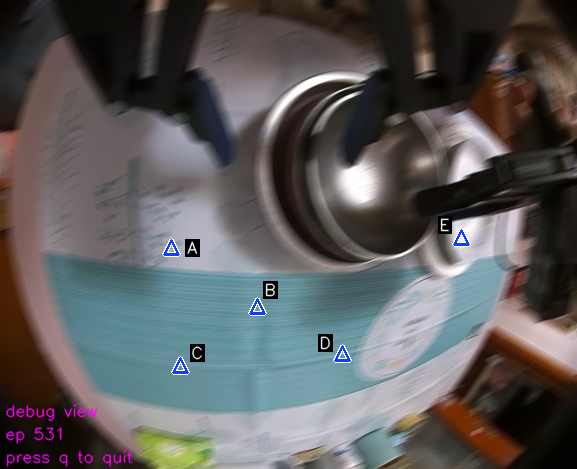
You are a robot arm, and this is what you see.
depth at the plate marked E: 0.246 m.
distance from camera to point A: 0.166 m.
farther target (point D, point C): Point D.
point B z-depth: 0.195 m.
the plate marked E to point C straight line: 0.398 m.
